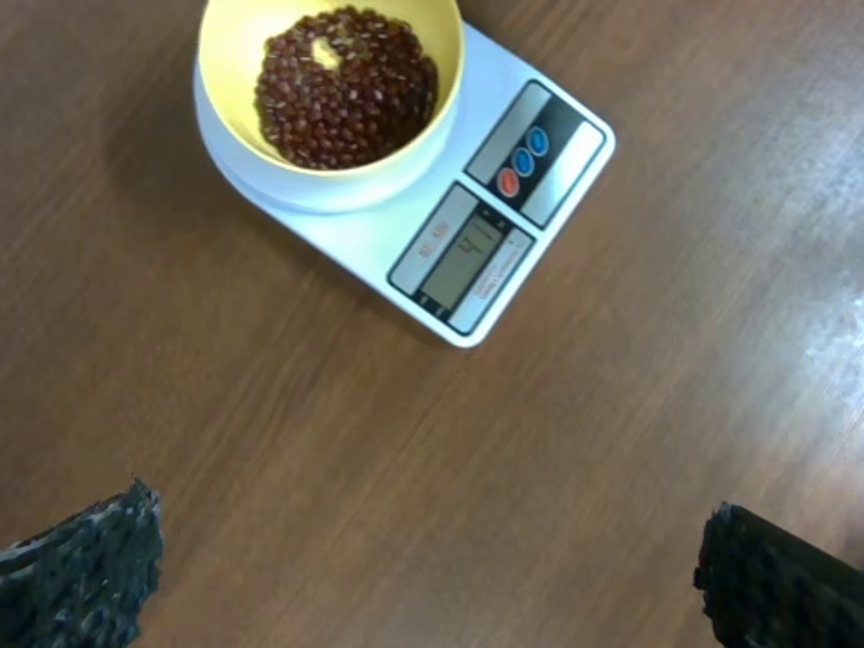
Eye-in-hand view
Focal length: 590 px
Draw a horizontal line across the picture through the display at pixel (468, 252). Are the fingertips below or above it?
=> below
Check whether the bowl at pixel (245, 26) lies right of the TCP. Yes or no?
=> no
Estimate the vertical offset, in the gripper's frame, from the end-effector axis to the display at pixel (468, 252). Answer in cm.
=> 3.3 cm down
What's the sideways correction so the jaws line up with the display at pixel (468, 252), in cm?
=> 1.6 cm right
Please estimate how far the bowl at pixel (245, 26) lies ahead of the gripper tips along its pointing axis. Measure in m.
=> about 0.250 m
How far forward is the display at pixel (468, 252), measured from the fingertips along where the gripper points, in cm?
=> about 23.3 cm
